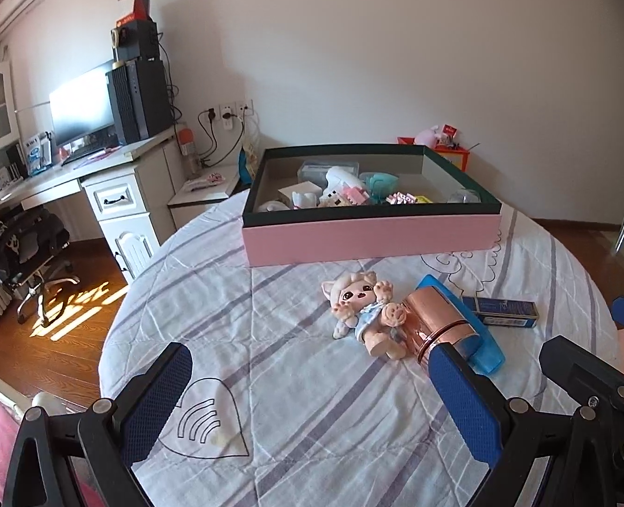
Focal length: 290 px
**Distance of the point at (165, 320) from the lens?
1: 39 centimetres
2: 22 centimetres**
2

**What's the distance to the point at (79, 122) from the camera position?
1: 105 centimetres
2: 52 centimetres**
1

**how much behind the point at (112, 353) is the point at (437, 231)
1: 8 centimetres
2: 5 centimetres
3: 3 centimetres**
1

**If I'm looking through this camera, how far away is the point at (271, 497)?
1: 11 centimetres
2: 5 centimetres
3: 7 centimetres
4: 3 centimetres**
1

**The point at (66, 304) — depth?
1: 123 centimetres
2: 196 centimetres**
1

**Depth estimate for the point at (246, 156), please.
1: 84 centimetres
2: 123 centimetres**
2

